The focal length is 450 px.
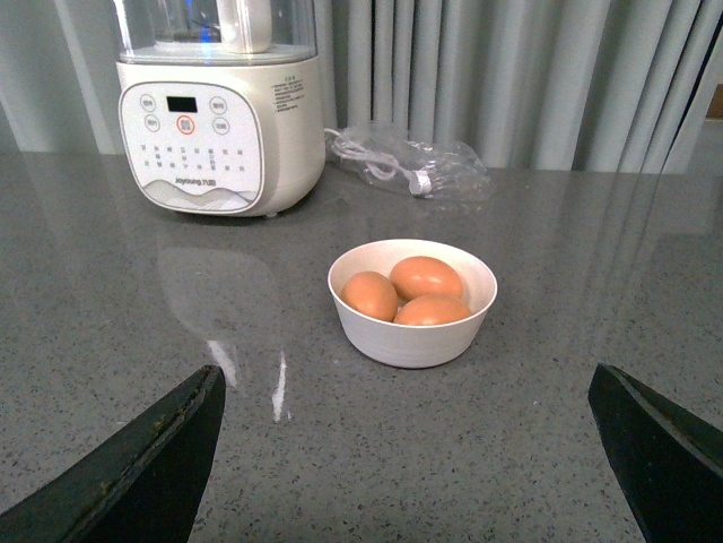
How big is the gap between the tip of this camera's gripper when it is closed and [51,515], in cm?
6.5

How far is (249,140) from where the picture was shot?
439mm

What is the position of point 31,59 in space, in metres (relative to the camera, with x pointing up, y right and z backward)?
(0.344, -0.524, -0.705)

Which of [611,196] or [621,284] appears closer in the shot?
[621,284]

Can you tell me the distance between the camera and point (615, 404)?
0.302 ft

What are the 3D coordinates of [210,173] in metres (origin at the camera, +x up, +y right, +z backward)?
(0.106, -0.155, -0.458)

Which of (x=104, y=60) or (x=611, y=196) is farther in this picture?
(x=104, y=60)

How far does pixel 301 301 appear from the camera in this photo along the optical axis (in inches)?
14.82

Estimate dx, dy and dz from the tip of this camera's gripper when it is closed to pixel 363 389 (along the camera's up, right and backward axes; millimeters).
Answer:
(-49, -7, -188)

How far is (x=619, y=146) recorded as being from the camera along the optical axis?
68.0 centimetres

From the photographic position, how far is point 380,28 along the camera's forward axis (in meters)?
0.611

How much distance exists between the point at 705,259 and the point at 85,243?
63.5 centimetres

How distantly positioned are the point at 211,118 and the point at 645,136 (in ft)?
2.027

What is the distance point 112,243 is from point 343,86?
404 mm

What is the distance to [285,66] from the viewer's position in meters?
0.441

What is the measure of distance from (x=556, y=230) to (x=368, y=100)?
1.114 feet

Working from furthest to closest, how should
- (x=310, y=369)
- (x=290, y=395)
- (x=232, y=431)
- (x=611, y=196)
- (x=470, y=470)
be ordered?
(x=611, y=196), (x=310, y=369), (x=290, y=395), (x=232, y=431), (x=470, y=470)

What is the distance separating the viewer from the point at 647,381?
0.976 feet

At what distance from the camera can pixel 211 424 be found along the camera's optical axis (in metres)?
0.092

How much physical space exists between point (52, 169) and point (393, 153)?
529 millimetres

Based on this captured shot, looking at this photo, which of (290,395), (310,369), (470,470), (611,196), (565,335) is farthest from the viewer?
(611,196)

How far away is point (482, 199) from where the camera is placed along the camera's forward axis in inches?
23.08

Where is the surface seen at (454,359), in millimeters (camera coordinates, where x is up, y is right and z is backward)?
(-57, 64, -314)

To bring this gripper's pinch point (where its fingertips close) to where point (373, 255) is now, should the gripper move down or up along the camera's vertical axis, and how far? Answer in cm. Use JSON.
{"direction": "up", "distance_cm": 4.0}

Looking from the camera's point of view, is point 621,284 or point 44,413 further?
point 621,284

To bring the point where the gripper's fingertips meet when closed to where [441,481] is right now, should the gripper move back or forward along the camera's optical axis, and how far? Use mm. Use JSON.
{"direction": "forward", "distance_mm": 132}

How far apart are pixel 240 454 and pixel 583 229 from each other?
442 mm
